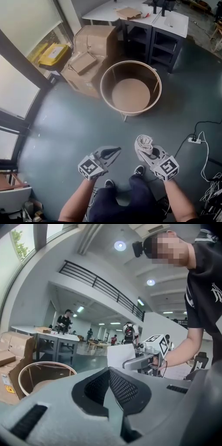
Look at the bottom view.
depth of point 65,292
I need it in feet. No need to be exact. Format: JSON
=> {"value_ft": 8}
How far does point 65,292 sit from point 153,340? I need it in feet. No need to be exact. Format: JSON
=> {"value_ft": 13}
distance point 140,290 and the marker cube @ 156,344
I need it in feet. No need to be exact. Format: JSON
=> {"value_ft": 20}
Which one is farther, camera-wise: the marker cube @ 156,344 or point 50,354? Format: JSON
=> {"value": "point 50,354"}
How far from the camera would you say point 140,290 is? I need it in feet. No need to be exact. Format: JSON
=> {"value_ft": 15}
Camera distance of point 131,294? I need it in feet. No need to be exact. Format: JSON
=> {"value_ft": 13}
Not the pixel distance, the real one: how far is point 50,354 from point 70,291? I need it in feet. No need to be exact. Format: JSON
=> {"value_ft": 10}
